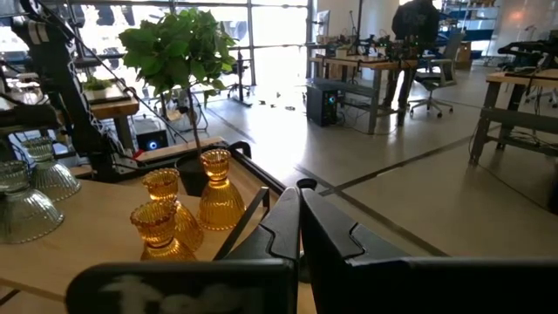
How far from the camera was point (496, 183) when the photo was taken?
2.422 metres

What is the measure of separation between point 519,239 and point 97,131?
91.99 inches

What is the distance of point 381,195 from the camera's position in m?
2.289

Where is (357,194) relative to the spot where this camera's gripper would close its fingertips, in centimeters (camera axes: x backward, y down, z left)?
(-220.0, 30.0, -62.9)

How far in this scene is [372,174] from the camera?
2.617 metres

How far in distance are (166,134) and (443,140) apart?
301.8 centimetres

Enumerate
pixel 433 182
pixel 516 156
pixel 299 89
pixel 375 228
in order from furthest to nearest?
1. pixel 299 89
2. pixel 516 156
3. pixel 433 182
4. pixel 375 228

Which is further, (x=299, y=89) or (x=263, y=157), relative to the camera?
(x=299, y=89)

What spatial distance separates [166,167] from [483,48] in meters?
6.452

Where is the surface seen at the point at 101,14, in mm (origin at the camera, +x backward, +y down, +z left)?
(-3713, -1851, 2314)

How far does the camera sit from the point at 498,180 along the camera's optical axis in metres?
2.466

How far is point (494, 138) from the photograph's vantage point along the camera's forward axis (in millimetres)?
2686

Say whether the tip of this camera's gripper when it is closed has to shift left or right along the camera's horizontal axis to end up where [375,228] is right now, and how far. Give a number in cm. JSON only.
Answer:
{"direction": "right", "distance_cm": 64.4}

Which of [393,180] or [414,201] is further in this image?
[393,180]

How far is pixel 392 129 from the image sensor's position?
3680 mm

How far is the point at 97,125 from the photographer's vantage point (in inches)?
28.51

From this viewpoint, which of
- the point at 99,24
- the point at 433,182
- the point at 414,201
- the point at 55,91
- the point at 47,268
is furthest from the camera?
the point at 99,24

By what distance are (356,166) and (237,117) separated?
7.240 ft

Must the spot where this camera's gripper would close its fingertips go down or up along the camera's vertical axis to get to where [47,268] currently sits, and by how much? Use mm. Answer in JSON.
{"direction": "down", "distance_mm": 105}

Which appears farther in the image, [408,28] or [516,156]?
[408,28]

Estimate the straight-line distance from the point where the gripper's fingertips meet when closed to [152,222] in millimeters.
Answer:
223

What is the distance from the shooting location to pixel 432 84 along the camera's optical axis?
417.4 centimetres

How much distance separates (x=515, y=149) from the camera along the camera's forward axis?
9.906 ft

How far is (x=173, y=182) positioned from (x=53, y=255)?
0.172 meters

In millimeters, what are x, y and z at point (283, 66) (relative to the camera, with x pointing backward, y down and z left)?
(-5266, -1633, -110)

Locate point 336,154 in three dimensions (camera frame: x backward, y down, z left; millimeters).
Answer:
(-3018, -7, -623)

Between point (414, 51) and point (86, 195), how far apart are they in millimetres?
3940
